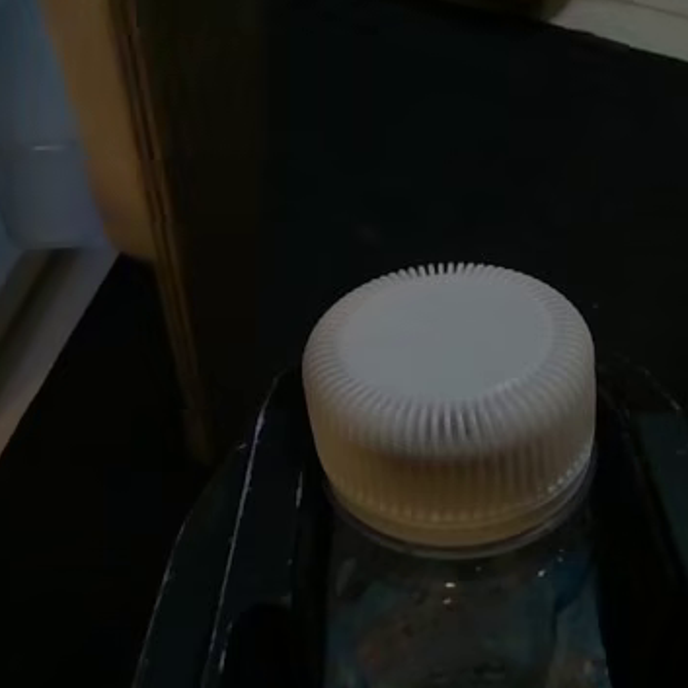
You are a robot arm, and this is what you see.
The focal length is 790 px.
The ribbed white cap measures 1.0 inches across.
